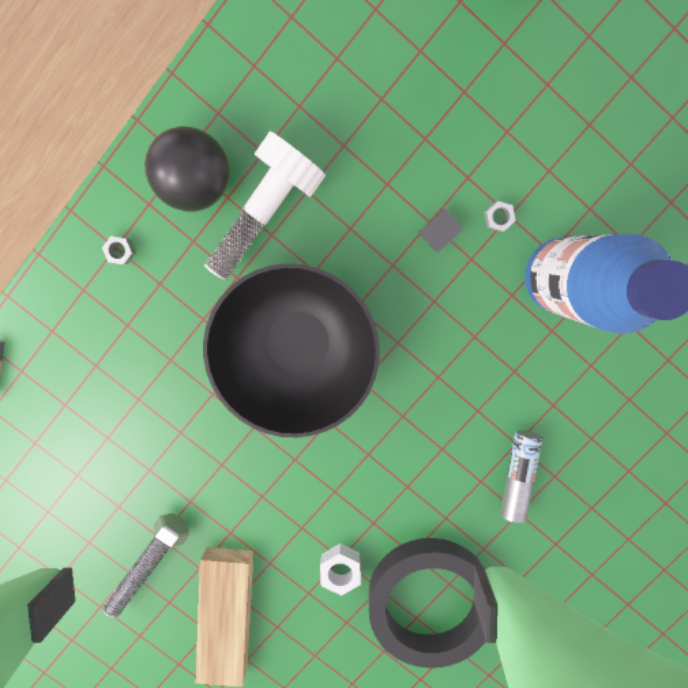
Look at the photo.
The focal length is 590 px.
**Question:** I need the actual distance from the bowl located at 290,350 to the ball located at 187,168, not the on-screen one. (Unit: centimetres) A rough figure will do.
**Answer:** 15

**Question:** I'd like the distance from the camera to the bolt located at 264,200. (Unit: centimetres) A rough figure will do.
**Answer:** 41

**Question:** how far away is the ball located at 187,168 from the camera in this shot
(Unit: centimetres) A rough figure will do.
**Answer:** 39

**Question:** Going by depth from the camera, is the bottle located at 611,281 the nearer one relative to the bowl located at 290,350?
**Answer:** yes

